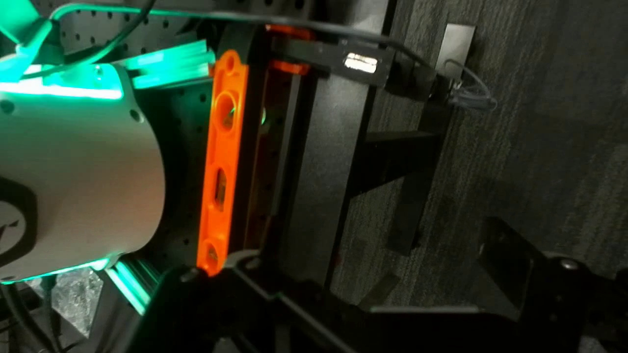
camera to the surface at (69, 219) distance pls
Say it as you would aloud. Twenty-four centimetres
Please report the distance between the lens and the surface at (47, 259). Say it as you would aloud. Twenty-five centimetres
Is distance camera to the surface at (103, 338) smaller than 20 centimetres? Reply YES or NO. NO
